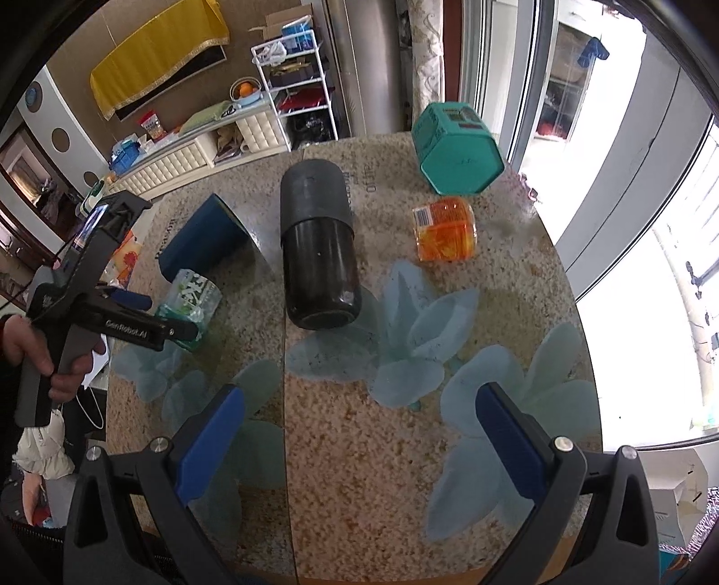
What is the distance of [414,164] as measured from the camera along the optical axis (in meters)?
0.359

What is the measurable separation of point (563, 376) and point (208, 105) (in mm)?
2283

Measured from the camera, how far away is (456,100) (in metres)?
1.145

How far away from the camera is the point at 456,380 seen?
237 millimetres

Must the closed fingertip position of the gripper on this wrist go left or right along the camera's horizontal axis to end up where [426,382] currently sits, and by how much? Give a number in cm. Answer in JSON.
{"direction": "right", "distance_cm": 5.7}

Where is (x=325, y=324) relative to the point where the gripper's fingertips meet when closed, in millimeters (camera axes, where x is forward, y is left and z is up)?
(115, 34, 20)

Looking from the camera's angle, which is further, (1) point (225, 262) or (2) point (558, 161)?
(2) point (558, 161)

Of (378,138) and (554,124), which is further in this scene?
(554,124)

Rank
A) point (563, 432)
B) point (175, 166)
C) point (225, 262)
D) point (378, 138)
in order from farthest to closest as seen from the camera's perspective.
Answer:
point (175, 166)
point (378, 138)
point (225, 262)
point (563, 432)

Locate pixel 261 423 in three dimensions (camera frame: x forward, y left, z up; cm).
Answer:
(24.1, 9.9, -11.6)

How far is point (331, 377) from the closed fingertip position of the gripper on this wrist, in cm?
13.1

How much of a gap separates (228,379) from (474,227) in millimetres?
291

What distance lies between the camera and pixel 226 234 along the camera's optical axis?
0.291 meters

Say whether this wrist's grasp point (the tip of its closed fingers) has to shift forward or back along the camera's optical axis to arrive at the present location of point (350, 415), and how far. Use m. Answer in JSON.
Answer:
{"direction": "forward", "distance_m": 0.107}

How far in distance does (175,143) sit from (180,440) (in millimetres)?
2114

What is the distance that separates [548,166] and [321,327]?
5.769ft

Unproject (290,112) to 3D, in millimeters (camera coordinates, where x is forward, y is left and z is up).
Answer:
(1254, 412, 1099)

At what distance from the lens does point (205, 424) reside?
0.077 m

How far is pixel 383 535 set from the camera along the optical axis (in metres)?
0.184

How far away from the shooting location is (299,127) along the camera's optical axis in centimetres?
144.1

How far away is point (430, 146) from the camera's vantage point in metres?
0.264

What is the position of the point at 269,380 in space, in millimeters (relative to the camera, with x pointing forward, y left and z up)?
(258, 93, -75)

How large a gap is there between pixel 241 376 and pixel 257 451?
0.262ft

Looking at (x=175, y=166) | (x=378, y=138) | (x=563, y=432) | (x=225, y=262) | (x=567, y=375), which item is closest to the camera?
(x=563, y=432)

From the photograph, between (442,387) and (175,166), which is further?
(175,166)

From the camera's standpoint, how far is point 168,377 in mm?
273

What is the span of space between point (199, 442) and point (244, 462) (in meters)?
0.203
